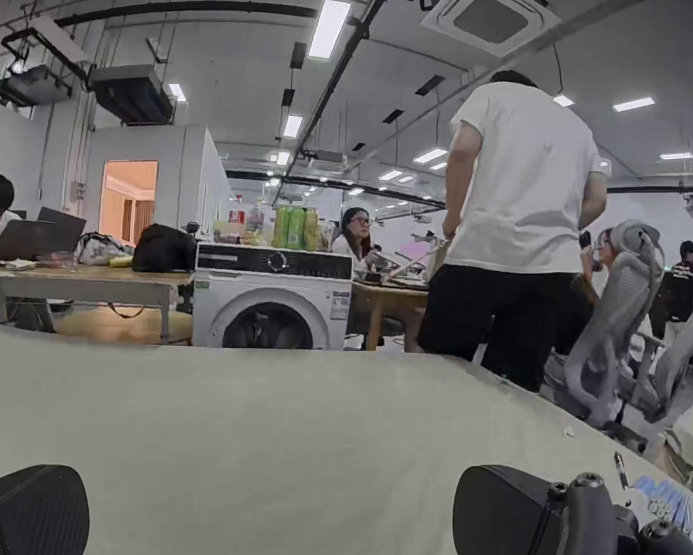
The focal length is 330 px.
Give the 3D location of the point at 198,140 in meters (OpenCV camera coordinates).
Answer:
(-2.620, -2.639, 5.344)

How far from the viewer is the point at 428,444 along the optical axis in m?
0.461

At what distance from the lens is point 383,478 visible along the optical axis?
1.183 feet

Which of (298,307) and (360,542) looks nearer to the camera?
(360,542)

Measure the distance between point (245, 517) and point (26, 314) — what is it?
60.76 inches

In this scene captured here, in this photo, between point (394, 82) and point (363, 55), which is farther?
point (394, 82)

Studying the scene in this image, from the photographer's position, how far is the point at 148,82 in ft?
12.276

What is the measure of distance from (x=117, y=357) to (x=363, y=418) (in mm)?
555

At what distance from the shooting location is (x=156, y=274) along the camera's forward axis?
0.931 metres

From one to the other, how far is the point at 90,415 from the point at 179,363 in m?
0.301

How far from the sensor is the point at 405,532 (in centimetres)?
27.0

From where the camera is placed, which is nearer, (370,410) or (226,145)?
(370,410)

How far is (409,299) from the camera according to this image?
1.255 metres

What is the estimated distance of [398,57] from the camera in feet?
19.145

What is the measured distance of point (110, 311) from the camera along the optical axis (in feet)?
4.576

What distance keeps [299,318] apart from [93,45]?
6.174 meters

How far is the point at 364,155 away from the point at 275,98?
282.8 centimetres

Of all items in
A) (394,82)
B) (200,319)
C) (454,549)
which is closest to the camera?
(454,549)

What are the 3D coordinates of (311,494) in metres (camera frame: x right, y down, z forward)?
(-0.028, 0.242, 0.314)

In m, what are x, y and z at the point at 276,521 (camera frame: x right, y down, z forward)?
(-0.057, 0.242, 0.260)

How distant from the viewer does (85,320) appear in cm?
121.1

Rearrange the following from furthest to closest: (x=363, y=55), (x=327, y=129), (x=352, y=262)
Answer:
(x=327, y=129), (x=363, y=55), (x=352, y=262)

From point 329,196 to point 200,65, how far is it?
4381mm
